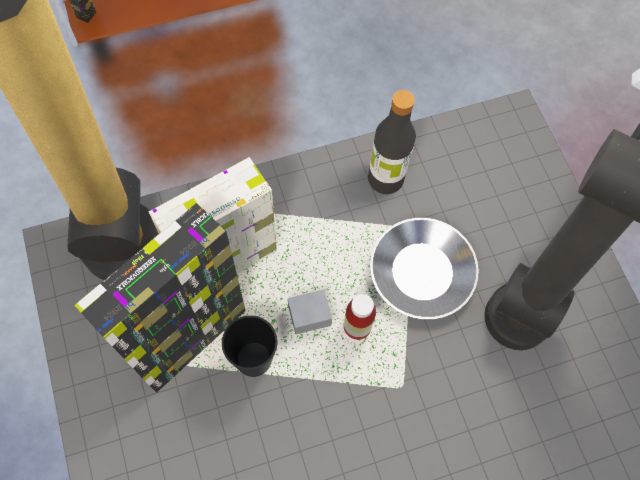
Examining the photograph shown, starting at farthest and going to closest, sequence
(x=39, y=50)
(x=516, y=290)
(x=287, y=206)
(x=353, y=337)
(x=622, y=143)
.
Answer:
(x=287, y=206), (x=353, y=337), (x=516, y=290), (x=622, y=143), (x=39, y=50)

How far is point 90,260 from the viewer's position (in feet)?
3.496

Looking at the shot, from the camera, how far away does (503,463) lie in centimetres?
103.9

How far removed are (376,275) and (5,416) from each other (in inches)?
46.65

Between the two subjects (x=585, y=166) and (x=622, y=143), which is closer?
(x=622, y=143)

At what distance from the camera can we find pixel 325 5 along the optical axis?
7.694 feet

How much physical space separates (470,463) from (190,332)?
1.428 ft

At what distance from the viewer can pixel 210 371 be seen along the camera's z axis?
108.1cm

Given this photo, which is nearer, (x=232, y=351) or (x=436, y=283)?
(x=232, y=351)

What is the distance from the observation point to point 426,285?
1135mm

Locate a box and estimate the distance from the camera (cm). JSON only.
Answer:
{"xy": [169, 298], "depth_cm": 84.8}

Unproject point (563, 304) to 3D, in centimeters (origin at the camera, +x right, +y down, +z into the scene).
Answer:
(33.1, 8.8, 99.6)

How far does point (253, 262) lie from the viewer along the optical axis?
1.139 metres

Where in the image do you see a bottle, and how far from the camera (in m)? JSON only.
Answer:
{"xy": [359, 317], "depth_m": 1.023}

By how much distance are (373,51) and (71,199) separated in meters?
1.533

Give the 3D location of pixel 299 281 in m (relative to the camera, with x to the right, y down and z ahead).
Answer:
(-0.032, 0.064, 1.138)

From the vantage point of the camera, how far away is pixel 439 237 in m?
1.159

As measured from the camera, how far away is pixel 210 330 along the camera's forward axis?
3.450ft

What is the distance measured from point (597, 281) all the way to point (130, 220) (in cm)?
71.6
